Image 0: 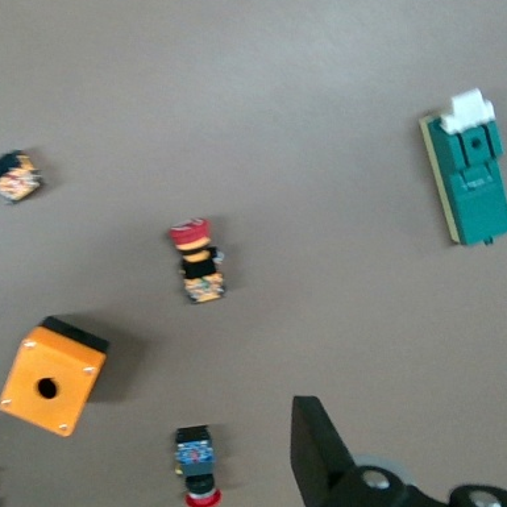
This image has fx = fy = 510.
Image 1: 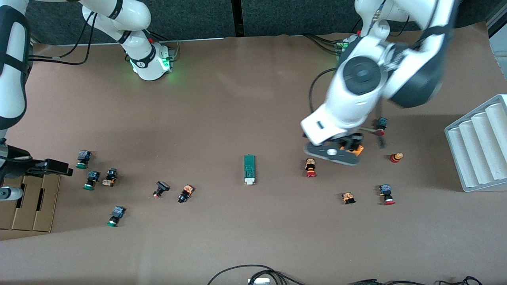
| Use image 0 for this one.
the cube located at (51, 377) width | 7.5 cm |
